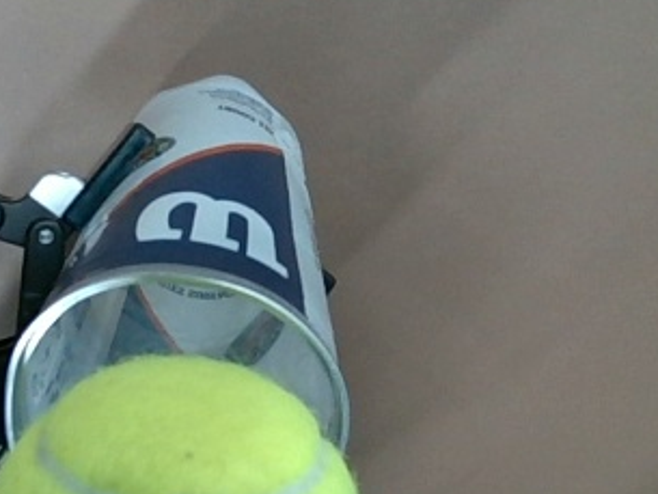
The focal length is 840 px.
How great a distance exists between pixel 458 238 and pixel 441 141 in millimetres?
50

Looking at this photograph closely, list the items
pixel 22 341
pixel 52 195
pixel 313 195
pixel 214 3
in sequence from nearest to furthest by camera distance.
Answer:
pixel 22 341 → pixel 52 195 → pixel 214 3 → pixel 313 195

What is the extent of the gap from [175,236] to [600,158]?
260 mm

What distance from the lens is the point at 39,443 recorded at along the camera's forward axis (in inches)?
5.32

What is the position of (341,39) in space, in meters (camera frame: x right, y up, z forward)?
(0.005, 0.086, 0.349)

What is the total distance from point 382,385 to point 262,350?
0.258 metres

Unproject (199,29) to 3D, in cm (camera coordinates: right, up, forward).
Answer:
(-5.3, 8.9, 33.8)

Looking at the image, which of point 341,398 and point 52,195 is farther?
point 52,195

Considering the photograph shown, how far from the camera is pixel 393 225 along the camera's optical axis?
391mm

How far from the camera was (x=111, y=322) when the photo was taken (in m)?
0.178

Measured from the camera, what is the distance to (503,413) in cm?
45.1

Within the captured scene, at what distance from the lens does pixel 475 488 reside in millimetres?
474

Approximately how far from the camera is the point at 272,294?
0.173 metres

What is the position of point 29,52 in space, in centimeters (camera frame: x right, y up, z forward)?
(-12.4, 8.0, 33.3)

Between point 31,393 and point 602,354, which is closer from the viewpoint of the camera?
point 31,393

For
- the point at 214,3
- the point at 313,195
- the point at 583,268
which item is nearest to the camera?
the point at 214,3

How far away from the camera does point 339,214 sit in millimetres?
385

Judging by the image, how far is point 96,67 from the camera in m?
0.339

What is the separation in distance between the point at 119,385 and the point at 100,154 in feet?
0.756

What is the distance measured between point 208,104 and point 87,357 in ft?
0.483

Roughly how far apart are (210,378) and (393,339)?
0.279 meters

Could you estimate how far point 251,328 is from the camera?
18.1cm

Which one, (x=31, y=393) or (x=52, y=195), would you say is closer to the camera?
(x=31, y=393)
